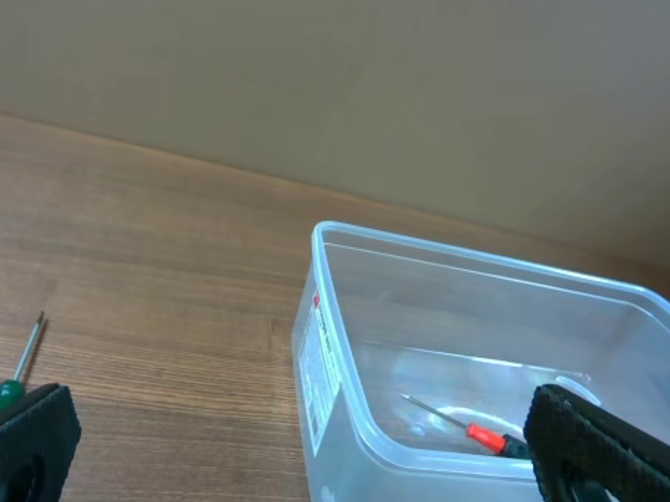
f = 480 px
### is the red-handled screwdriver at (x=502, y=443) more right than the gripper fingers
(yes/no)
Yes

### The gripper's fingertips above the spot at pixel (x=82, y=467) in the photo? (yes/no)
Yes

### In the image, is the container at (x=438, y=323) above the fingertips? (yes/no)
Yes

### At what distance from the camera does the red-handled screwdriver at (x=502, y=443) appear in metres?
0.333 metres

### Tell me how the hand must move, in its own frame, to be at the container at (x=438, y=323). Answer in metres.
Right: 0.107 metres; down: 0.161 metres; forward: 0.249 metres

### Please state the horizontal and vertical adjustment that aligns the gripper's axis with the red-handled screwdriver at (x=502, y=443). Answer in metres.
Right: 0.138 metres; down: 0.204 metres

